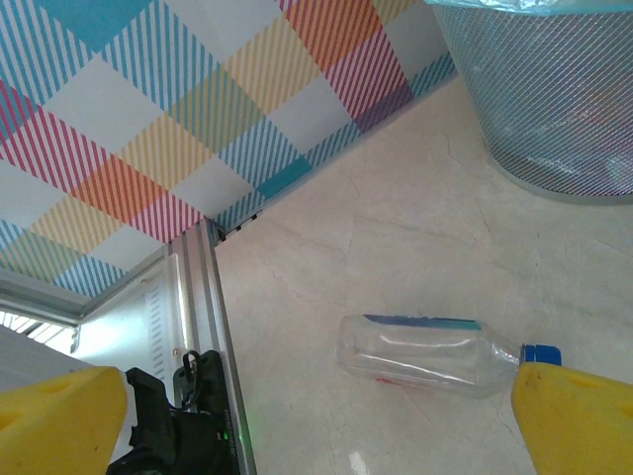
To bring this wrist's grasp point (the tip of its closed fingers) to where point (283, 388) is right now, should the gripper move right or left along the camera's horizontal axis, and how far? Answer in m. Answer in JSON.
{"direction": "left", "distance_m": 0.031}

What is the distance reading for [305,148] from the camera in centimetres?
55.7

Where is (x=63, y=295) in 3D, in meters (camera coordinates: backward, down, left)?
(-0.636, 0.093, 0.410)

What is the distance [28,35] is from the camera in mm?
361

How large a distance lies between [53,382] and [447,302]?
32.3cm

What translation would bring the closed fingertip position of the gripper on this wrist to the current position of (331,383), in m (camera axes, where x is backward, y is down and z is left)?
(-0.281, 0.104, -0.018)

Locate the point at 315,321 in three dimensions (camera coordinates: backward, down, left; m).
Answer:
(-0.415, 0.088, -0.003)

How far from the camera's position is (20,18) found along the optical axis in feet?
1.150

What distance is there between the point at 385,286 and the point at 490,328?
0.354 feet

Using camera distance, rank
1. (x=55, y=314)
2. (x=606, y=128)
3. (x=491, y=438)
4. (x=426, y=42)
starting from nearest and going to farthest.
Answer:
1. (x=606, y=128)
2. (x=491, y=438)
3. (x=426, y=42)
4. (x=55, y=314)

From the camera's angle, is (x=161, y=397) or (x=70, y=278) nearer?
(x=161, y=397)

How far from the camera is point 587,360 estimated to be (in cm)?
28.0

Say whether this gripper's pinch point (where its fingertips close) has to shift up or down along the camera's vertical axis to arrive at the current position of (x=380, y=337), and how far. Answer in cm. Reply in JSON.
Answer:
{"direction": "down", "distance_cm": 4.6}

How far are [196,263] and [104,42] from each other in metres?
0.294

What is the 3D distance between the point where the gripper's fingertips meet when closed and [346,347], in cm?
25.0

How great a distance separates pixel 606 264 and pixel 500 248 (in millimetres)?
77

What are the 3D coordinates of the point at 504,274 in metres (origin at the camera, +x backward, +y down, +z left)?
(-0.336, 0.031, -0.168)

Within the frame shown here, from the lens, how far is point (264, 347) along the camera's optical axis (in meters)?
0.433

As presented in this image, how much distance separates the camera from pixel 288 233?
1.615 ft

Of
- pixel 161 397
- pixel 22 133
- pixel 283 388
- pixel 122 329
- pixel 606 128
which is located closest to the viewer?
pixel 606 128

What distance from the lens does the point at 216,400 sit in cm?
42.4

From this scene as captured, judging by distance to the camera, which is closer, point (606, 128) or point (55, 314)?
point (606, 128)

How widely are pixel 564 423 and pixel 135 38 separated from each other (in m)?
0.454

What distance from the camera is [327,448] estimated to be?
349 mm

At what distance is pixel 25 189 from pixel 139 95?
194 millimetres

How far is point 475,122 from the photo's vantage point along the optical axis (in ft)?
1.375
